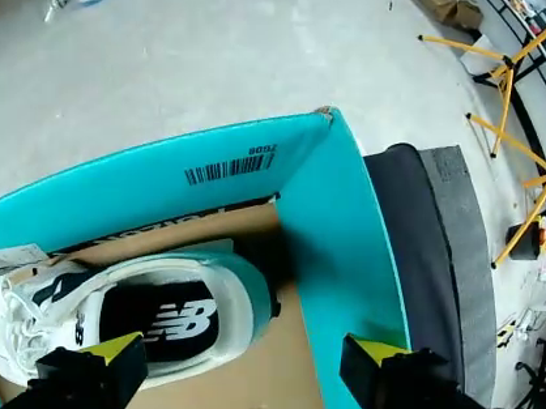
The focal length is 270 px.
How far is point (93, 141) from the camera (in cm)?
103.4
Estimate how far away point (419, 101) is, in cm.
117.9
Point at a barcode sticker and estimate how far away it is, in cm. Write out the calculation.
Position in the image: (254, 163)
Opposite edges: (187, 180), (273, 156)
Apparent span = √((273 − 187)² + (180 − 156)²) = 89 px
Actual span ≈ 4.2 cm
Depth = focal length × actual span / apparent span = 270 × 4.2 / 89 = 12.7 cm
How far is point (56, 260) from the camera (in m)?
0.22
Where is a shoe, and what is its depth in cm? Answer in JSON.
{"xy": [197, 307], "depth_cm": 18.7}
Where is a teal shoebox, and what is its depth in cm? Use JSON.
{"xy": [297, 161], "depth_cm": 13.9}
